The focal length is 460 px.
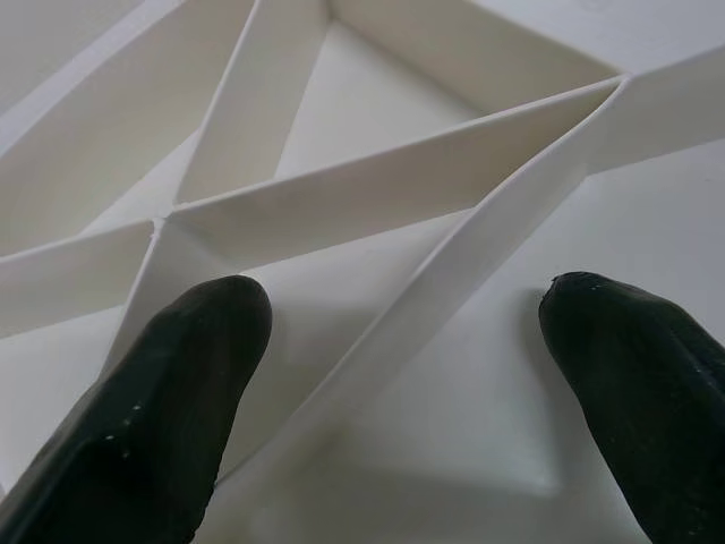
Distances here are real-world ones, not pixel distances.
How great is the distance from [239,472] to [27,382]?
0.278 ft

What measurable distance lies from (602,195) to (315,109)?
93 millimetres

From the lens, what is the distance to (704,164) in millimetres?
108

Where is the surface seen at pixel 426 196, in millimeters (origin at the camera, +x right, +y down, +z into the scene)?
(15, -18, 112)

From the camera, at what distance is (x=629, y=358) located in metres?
0.071

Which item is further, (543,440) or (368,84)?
(368,84)

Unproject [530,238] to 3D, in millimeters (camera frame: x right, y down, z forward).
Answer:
(41, -8, 113)

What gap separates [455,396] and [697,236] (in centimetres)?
6.5

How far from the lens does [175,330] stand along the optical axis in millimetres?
68

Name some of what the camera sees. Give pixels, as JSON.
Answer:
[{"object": "diagonal white rib", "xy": [453, 283]}]

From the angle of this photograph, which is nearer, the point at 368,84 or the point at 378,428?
the point at 378,428

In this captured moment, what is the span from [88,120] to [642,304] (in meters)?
0.163

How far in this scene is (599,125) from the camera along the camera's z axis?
3.88 inches

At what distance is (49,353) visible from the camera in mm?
132

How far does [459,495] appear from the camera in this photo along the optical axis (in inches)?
3.70

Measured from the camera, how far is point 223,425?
78mm

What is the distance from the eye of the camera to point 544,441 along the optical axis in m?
0.093
